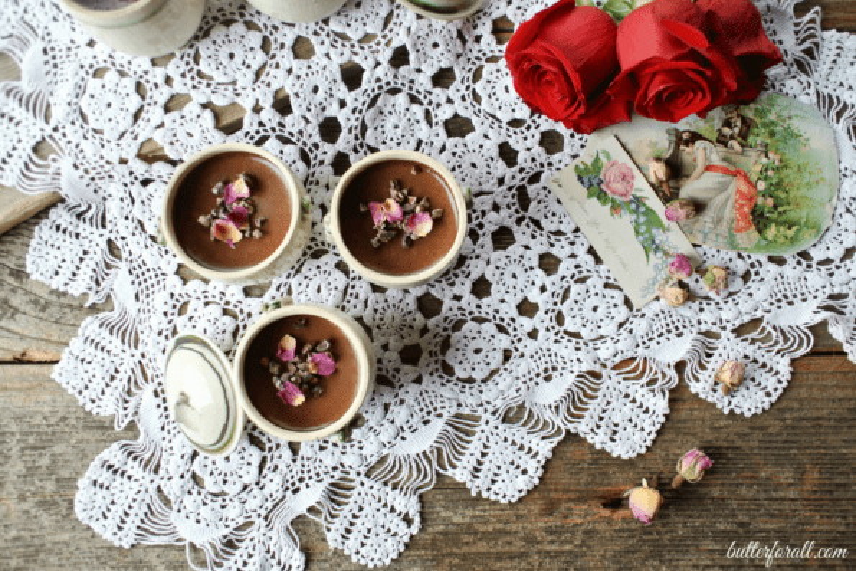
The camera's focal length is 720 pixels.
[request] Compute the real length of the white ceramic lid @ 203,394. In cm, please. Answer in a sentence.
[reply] It measures roughly 6.8 centimeters.
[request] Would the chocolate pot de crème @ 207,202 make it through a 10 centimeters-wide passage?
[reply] yep
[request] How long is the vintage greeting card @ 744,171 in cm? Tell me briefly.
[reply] 14.4 centimeters end to end.
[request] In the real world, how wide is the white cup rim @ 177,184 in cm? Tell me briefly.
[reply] Maybe 7.6 centimeters.
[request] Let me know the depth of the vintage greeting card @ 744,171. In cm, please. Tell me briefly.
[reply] 41.5 centimeters, roughly.
